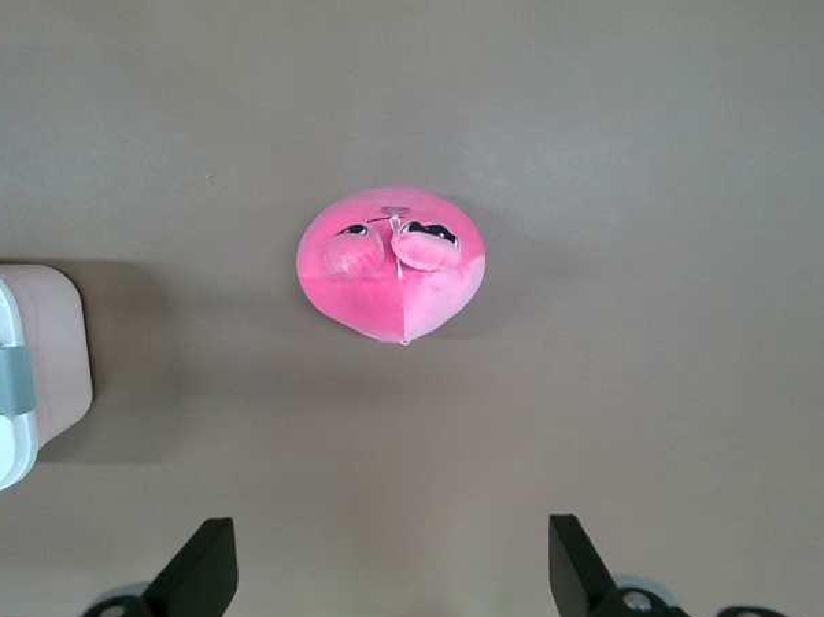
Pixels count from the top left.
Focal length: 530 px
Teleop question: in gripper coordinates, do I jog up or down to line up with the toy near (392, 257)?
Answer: Up.
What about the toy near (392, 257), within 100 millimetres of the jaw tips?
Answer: No.
